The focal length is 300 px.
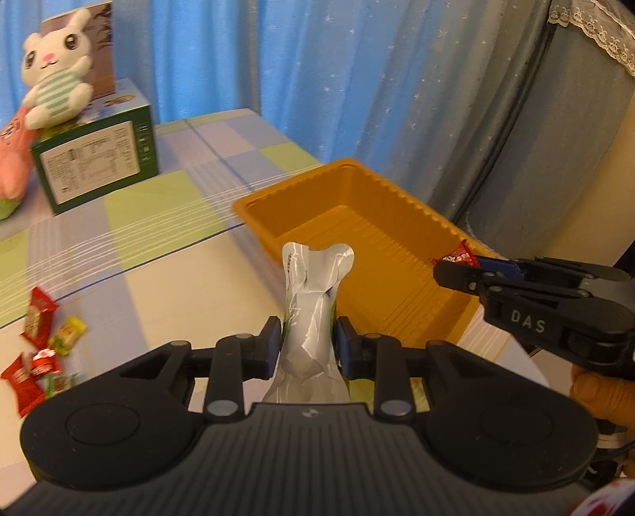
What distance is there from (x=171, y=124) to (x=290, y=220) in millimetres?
428

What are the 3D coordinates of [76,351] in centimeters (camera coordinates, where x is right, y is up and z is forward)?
(-24.8, -10.7, 23.0)

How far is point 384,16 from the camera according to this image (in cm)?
63.0

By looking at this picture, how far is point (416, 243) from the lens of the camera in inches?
15.56

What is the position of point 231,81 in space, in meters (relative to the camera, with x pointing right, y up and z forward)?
(-0.199, 0.434, 0.658)

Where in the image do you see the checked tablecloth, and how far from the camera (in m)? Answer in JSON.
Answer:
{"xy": [166, 254], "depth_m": 0.342}

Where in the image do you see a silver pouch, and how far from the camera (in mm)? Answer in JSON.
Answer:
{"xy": [314, 306], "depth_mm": 150}

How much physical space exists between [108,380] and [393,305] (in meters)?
0.324

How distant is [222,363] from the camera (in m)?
0.082

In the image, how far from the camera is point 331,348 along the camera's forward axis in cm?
14.0

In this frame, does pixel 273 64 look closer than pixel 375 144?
Yes

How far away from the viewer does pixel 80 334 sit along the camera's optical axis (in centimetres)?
24.1

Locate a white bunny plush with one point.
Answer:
[55,83]

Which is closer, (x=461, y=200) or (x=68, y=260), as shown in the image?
(x=68, y=260)

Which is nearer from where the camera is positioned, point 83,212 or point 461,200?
point 83,212

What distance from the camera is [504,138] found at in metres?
0.964

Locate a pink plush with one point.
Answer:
(12, 158)

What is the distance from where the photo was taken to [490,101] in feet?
3.018

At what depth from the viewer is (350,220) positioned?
1.434 feet

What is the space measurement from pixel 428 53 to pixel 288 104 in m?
0.500

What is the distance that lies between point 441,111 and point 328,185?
76.6 cm
